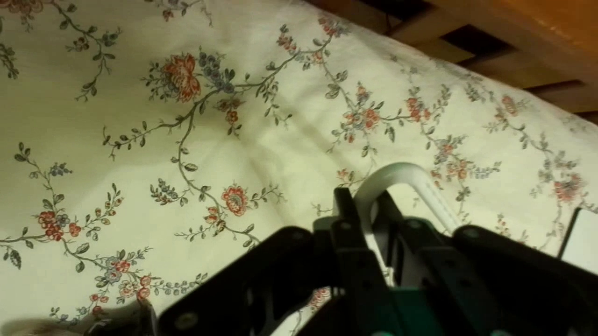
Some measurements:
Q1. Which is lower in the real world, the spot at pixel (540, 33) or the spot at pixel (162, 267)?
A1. the spot at pixel (162, 267)

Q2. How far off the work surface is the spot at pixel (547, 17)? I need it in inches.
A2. 4.2 inches

